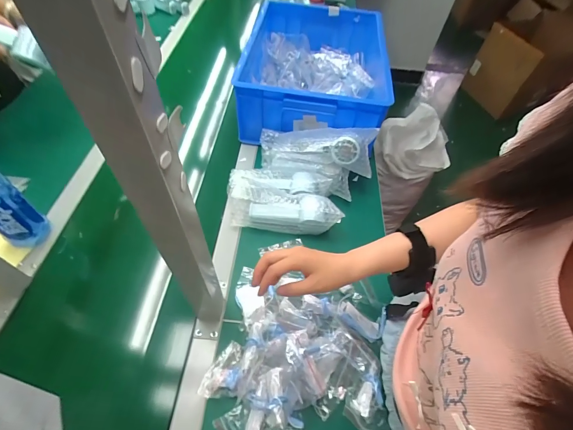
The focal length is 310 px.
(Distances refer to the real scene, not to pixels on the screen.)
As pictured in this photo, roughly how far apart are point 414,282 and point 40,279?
0.665m

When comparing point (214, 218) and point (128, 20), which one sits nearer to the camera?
point (128, 20)

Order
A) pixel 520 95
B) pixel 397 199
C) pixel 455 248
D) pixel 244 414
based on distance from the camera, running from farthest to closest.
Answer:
1. pixel 520 95
2. pixel 397 199
3. pixel 244 414
4. pixel 455 248

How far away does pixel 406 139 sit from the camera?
1.383 m

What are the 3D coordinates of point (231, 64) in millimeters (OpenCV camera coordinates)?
(-354, -958, 1948)

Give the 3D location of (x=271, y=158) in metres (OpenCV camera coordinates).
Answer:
(-0.035, -0.127, 0.687)

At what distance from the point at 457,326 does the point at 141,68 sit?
0.271m

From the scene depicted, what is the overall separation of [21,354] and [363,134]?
2.567ft

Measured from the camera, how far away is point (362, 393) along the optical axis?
444mm

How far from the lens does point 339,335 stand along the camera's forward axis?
19.08 inches

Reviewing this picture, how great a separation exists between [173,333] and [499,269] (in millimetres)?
931

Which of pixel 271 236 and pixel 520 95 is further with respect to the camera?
pixel 520 95

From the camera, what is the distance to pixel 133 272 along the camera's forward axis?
80.0 centimetres

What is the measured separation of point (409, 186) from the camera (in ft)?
4.408

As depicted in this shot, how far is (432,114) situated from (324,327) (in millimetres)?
1215

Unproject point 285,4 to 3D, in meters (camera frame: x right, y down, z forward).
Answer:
(-0.003, -0.652, 0.947)

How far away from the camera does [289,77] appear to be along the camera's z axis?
87.7 centimetres

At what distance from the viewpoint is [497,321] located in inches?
7.32

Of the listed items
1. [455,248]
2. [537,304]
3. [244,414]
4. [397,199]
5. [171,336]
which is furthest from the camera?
[397,199]

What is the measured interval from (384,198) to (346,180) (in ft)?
2.618

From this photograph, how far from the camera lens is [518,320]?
0.557 feet

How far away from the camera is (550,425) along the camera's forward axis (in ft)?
0.363

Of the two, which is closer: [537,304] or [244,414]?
[537,304]
